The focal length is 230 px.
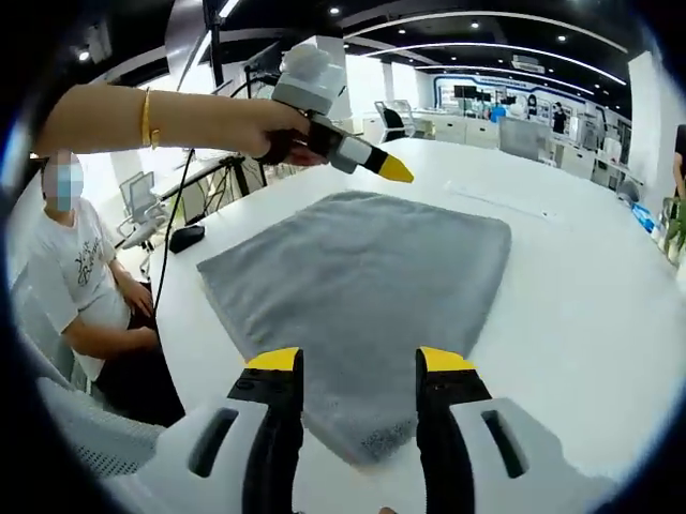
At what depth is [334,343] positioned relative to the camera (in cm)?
19.7

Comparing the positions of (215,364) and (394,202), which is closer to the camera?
(215,364)

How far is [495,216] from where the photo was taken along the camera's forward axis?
0.35 meters

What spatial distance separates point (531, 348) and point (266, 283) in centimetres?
31.3

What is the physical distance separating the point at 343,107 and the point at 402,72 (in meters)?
2.71

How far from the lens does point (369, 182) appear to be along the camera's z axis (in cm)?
53.3

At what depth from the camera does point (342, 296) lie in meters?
0.25

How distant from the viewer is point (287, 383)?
0.243 ft

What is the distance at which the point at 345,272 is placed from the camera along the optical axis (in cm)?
27.7

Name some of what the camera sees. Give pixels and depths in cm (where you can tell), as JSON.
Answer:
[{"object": "towel", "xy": [359, 289], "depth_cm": 25.1}, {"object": "white counter", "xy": [579, 300]}]

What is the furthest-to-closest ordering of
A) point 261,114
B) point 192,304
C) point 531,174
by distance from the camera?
point 531,174
point 192,304
point 261,114

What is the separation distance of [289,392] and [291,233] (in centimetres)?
32.3

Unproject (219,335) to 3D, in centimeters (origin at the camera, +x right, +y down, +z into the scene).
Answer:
(-15.3, 9.7, 21.0)

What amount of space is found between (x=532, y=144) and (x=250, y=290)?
2.59 meters

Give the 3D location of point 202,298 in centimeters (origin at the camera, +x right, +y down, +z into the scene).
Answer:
(-21.4, 6.8, 26.0)

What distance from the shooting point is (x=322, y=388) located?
161mm

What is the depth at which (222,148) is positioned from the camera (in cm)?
17.3

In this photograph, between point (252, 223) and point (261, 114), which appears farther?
point (252, 223)
